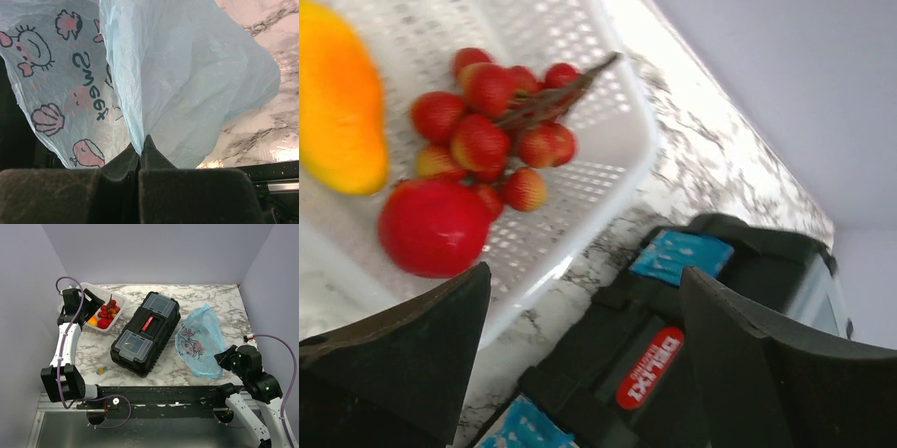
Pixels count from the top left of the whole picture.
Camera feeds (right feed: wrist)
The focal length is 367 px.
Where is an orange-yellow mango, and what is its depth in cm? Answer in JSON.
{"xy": [341, 113], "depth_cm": 22.1}
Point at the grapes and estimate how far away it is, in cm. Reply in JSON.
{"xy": [500, 121], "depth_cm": 27.6}
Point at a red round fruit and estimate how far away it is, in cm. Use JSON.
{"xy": [435, 228], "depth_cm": 24.4}
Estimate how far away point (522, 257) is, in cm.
28.5
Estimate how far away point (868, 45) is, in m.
0.428
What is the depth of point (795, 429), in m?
0.064
